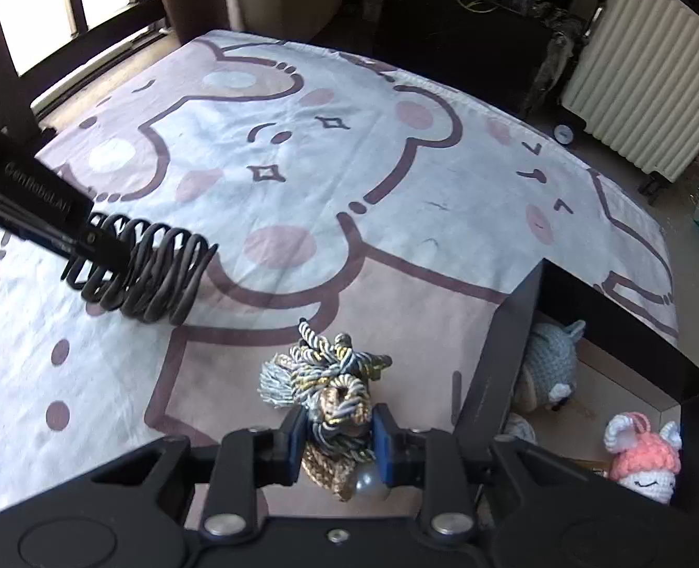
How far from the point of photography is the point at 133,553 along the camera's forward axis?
0.132 ft

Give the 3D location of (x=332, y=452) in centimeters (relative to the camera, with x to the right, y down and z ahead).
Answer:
(-0.6, 5.9, 12.7)

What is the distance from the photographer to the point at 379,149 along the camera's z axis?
351 mm

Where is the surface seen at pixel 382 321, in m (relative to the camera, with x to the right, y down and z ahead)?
(0.022, 0.024, 0.255)

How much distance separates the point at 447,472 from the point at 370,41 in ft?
2.854

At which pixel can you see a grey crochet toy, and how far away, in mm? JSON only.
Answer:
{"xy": [550, 360], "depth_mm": 201}

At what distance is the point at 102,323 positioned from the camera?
22.5cm

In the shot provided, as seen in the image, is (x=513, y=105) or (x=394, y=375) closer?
(x=394, y=375)

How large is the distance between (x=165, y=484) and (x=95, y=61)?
0.744 meters

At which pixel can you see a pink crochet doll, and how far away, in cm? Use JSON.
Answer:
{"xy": [644, 461], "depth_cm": 18.0}

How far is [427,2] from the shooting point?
2.019ft

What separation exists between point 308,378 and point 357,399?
0.021 meters

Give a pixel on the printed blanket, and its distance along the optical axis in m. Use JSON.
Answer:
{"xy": [334, 175], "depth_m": 0.322}

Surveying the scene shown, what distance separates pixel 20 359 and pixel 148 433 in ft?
0.411

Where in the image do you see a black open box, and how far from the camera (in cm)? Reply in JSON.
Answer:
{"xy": [501, 362], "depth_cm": 20.4}

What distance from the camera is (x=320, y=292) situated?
0.259 m

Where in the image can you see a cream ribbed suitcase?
(657,55)

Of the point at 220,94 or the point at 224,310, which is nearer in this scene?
the point at 224,310

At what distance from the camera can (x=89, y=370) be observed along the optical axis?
20.7 cm

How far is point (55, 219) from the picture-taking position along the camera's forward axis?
111 millimetres

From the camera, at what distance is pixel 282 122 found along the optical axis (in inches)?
14.02

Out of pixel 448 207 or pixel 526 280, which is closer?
pixel 526 280
